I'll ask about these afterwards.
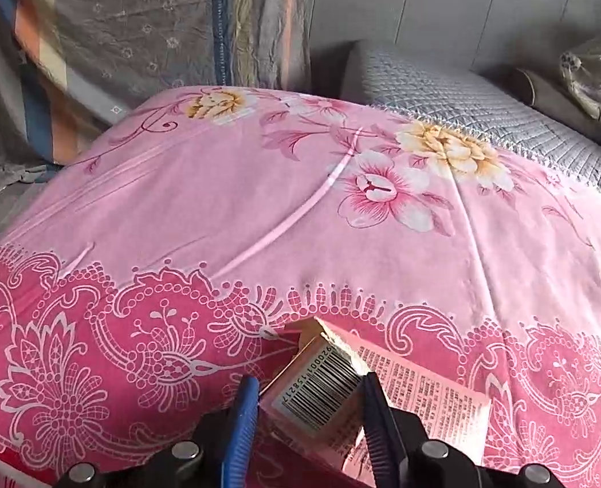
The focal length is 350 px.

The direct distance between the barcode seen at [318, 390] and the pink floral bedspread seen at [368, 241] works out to 12 cm.
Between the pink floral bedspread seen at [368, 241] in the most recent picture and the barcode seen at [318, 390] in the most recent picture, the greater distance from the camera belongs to the pink floral bedspread.
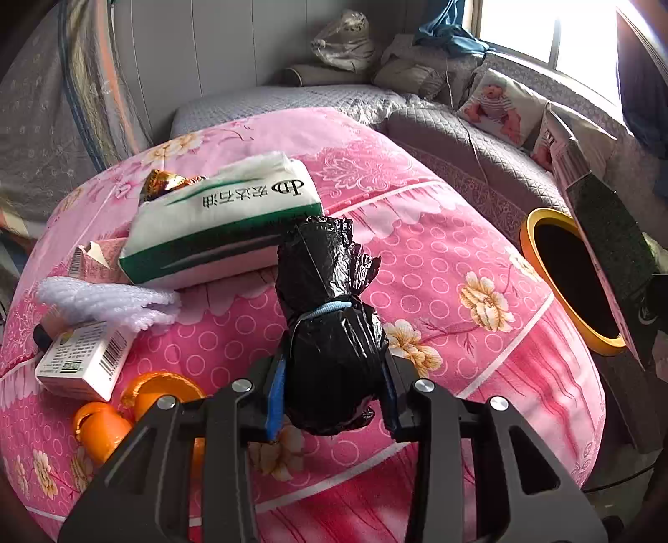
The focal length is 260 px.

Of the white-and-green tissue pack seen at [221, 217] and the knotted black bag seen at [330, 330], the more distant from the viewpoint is the white-and-green tissue pack.
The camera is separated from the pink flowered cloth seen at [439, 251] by 20 cm.
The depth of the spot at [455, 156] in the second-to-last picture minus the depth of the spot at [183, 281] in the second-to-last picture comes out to 14 cm.
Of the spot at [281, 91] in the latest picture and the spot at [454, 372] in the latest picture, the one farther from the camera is the spot at [281, 91] in the latest picture.
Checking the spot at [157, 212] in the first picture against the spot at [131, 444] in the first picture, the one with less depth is the spot at [131, 444] in the first picture.
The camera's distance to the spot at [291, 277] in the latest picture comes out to 13 cm.
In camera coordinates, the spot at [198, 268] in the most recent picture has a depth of 17 cm.
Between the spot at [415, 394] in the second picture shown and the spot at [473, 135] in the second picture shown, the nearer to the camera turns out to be the spot at [415, 394] in the second picture shown.
